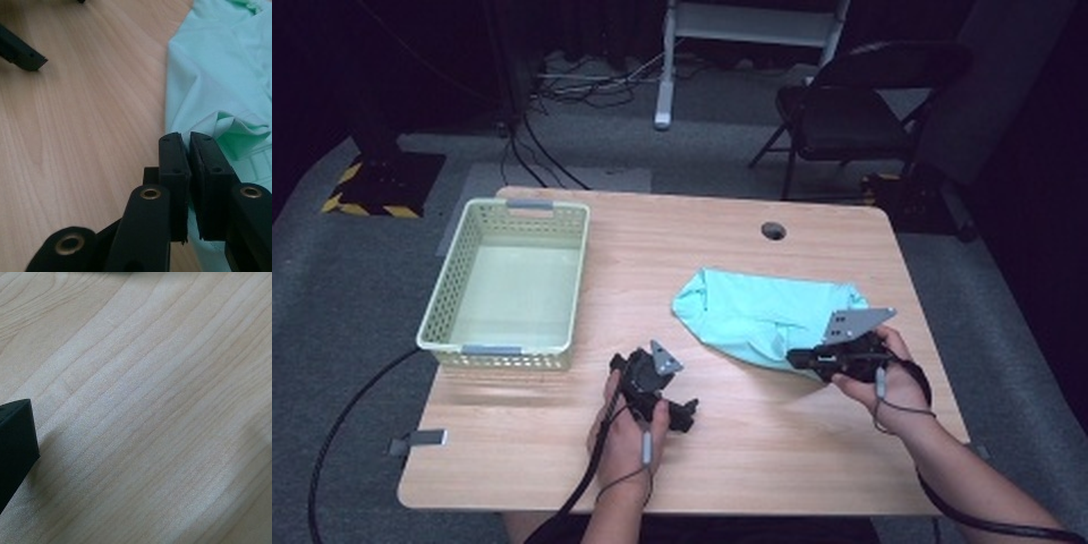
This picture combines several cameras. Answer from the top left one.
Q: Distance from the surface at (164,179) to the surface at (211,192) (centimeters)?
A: 1.5 cm
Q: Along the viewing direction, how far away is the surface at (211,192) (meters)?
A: 0.074 m
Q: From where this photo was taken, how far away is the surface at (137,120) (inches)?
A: 7.5 in
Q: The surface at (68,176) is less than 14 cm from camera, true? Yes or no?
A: no
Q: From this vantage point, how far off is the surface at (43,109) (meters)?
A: 0.197 m
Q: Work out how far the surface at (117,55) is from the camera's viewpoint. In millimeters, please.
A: 220 mm
